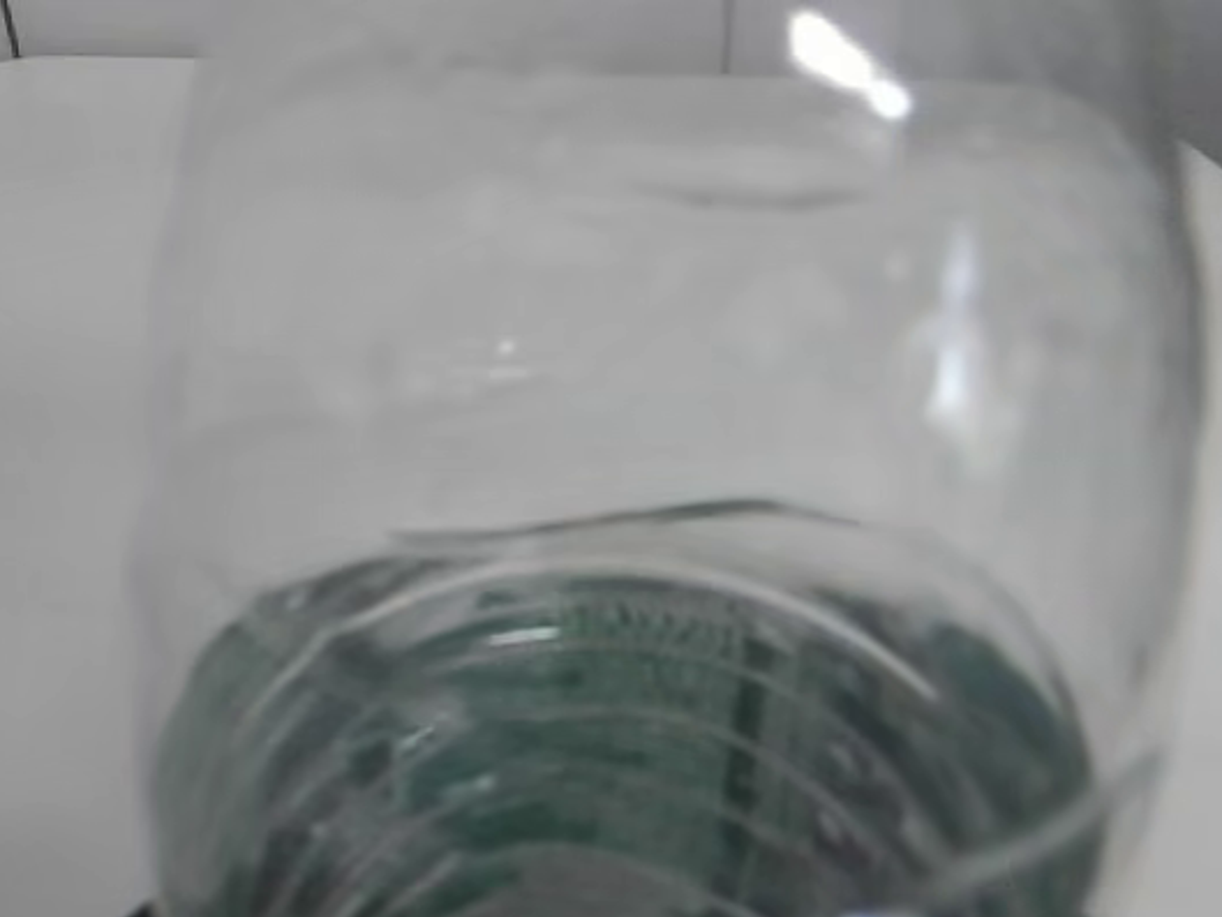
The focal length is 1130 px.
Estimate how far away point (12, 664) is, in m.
0.23
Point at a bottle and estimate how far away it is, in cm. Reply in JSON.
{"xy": [657, 463], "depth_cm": 29.4}
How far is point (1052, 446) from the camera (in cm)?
30.1
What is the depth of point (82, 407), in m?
0.31
